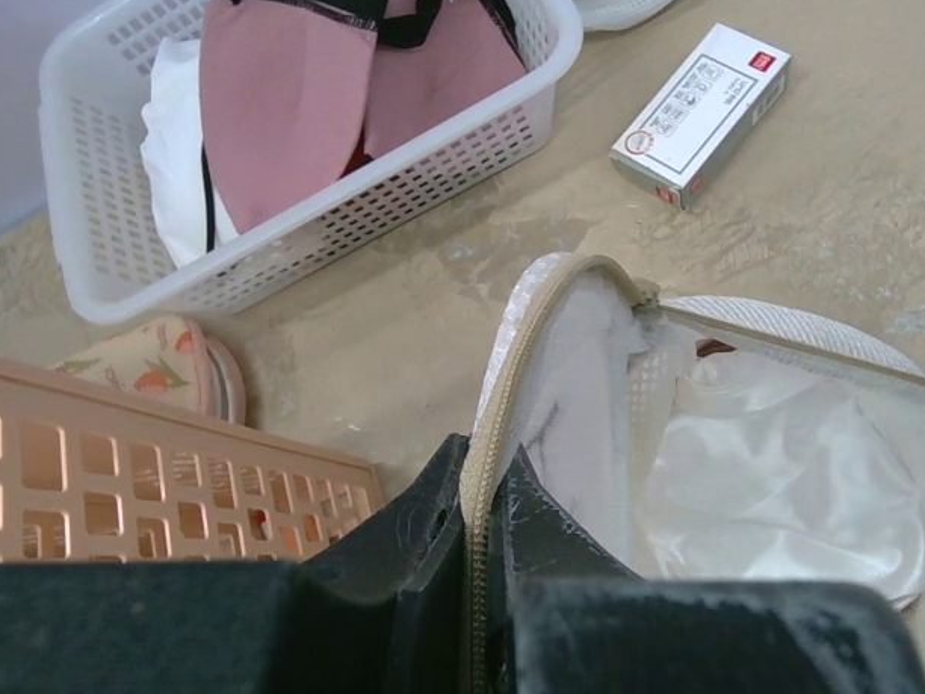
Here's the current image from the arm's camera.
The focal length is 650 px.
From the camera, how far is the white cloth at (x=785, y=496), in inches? 11.8 inches.
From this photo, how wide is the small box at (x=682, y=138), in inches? 2.3 inches.
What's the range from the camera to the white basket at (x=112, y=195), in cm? 45.5 centimeters.
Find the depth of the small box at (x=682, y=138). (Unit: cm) 39.6 centimeters.
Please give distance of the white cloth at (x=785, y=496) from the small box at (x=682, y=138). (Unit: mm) 219 millimeters.
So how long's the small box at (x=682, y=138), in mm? 116 millimeters.
